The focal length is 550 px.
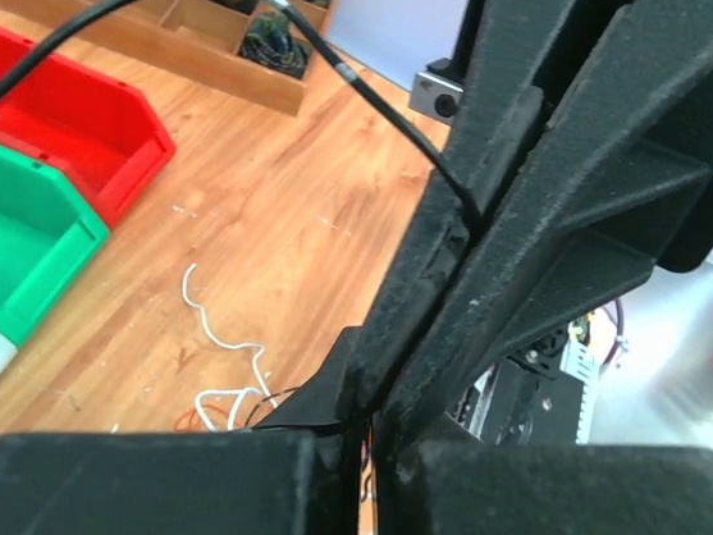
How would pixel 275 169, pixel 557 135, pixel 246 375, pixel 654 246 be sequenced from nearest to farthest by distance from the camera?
1. pixel 557 135
2. pixel 654 246
3. pixel 246 375
4. pixel 275 169

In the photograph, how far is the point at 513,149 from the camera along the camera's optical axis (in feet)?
0.230

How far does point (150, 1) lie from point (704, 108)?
0.709 meters

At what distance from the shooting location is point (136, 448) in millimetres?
34

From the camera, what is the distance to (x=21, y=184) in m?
0.443

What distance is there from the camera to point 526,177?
0.068 metres

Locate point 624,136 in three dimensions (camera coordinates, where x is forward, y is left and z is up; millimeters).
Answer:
(66, -33, 16)

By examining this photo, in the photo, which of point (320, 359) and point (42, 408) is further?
point (320, 359)

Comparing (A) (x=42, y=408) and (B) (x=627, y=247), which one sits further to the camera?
(A) (x=42, y=408)

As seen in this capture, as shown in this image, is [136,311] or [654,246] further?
[136,311]

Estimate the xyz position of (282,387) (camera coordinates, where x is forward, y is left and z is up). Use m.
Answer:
(0.476, 0.064, -0.103)

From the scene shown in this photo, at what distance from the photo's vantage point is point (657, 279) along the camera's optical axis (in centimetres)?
73.3

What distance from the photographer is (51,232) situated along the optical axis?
1.574ft

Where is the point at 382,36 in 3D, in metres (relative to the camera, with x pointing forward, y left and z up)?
(0.837, -0.039, 0.349)

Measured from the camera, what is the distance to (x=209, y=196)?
1.858 feet

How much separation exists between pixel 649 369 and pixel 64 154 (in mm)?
669

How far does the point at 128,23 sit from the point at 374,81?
1.053 feet

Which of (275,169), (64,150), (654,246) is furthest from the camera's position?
(275,169)

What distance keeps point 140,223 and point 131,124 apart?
0.095 metres

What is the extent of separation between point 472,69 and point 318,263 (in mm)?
493

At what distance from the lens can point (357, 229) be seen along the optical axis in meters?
0.608

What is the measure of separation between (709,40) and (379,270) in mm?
520

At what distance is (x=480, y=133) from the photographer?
7.1cm
